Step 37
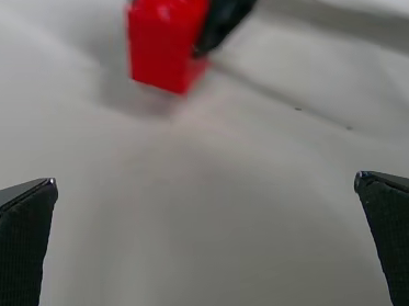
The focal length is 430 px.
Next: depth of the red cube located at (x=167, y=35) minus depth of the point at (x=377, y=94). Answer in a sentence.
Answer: My estimate is -69 millimetres.
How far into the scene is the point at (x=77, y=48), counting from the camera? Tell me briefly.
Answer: 267 millimetres.
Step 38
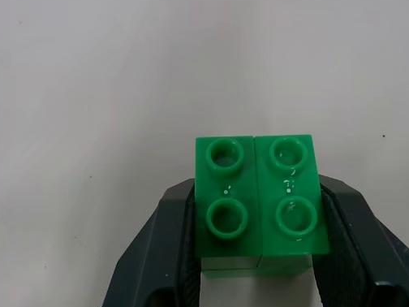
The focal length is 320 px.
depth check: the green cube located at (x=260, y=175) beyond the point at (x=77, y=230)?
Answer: No
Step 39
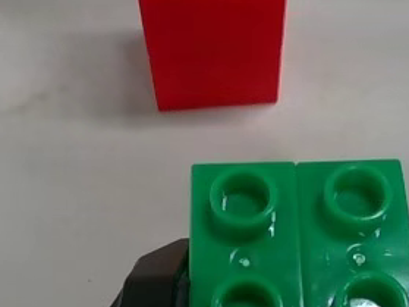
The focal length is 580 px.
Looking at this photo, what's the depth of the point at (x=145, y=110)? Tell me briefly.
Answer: Maybe 150 millimetres.
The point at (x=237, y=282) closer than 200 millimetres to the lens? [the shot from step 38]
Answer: Yes
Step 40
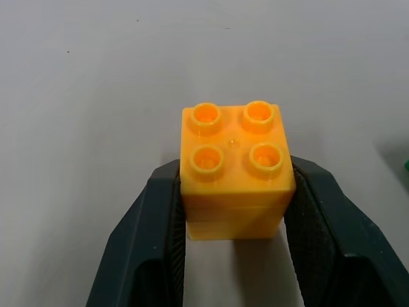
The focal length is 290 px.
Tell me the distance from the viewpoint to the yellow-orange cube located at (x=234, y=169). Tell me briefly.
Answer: About 81 millimetres.
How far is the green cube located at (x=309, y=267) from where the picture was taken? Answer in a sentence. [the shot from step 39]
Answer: I'd say 77 millimetres.
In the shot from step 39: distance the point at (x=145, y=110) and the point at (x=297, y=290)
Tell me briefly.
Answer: Somewhere around 85 millimetres.
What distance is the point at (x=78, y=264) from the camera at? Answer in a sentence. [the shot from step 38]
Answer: Its depth is about 112 millimetres.
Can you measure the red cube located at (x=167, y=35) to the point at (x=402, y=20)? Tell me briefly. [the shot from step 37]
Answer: approx 238 millimetres
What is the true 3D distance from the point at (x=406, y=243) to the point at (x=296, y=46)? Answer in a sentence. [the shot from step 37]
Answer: My estimate is 231 millimetres.
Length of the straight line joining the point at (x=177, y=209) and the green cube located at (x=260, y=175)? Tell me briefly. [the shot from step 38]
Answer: Just about 24 millimetres.
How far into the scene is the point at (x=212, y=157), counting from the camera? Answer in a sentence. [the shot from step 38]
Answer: The camera is 85 millimetres from the point at (x=212, y=157).
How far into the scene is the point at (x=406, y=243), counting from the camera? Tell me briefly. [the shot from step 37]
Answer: Somewhere near 84 millimetres.
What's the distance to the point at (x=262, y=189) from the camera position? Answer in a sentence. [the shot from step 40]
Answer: It's 77 millimetres away.
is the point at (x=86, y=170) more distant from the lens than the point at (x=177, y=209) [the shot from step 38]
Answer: Yes
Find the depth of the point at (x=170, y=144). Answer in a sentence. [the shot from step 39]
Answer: It's about 144 millimetres away.
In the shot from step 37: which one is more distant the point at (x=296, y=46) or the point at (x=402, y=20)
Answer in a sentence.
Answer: The point at (x=402, y=20) is deeper.
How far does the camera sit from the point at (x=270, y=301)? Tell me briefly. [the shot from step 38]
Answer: 97 millimetres from the camera.
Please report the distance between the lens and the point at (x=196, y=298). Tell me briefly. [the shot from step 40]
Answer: Approximately 90 millimetres.
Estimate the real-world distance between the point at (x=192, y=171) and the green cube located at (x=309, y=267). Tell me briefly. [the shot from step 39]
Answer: Looks like 22 millimetres.
